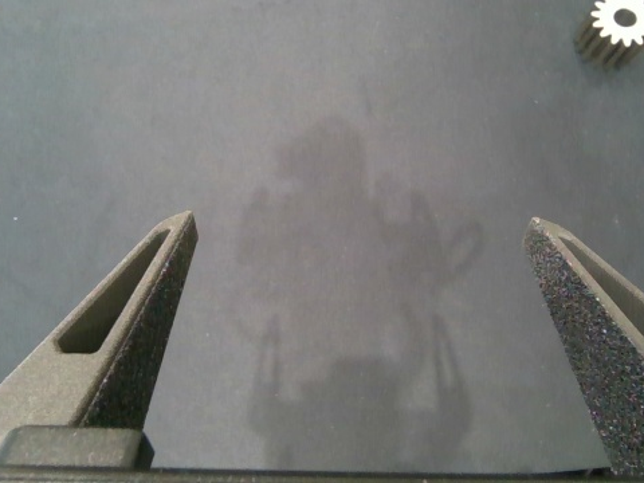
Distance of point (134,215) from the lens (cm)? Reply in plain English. Looking through the camera, point (134,215) is about 30.5cm away.
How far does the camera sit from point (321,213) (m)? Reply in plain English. Looking through the camera, point (321,213) is about 0.297m away.
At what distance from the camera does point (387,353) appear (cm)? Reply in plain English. The estimated depth of point (387,353) from the camera is 27.4cm.
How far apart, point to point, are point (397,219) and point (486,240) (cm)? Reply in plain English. Point (397,219) and point (486,240) are 5.9cm apart.
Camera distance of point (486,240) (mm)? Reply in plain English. Point (486,240) is at a depth of 285mm.
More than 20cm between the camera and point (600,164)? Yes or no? yes
